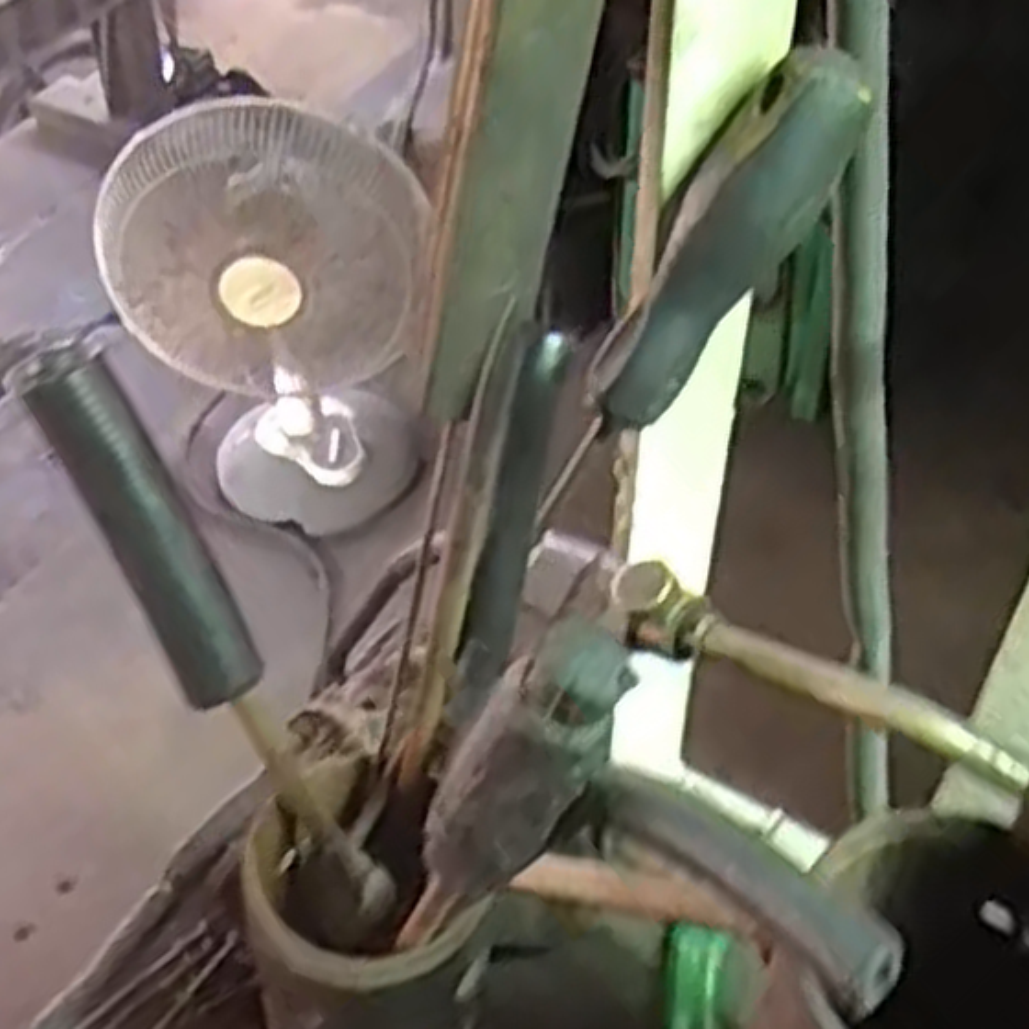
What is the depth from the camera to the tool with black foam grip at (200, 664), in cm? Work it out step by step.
Opposite edges: (42, 348), (375, 926)
Physical size across the line of sight ≈ 21.0 cm
Apparent size = sqrt((375 - 42)^2 + (926 - 348)^2) = 667 px
Focal length ≈ 1390 px
Depth = focal length * physical size / apparent size = 1390 * 21.0 / 667 = 43.8 cm
